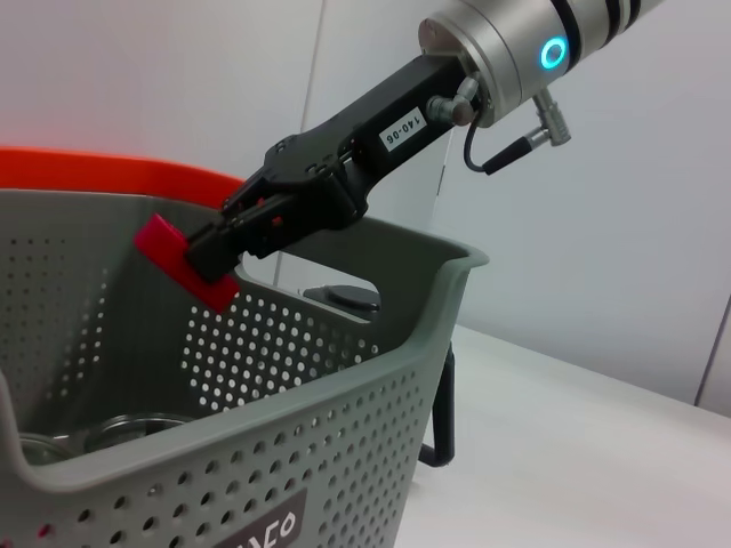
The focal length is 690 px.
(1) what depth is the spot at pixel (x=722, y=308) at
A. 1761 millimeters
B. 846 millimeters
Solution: B
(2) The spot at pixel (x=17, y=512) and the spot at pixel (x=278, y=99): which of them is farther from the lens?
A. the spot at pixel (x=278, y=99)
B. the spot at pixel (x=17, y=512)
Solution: A
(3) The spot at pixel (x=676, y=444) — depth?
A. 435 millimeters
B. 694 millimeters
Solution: B
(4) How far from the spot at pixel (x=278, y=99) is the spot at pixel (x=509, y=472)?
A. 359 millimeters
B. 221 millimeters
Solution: A
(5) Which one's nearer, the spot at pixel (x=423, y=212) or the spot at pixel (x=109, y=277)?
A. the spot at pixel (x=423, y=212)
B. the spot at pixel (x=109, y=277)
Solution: B
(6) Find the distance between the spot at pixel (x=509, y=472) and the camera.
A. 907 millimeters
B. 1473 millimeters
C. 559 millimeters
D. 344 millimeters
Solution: C
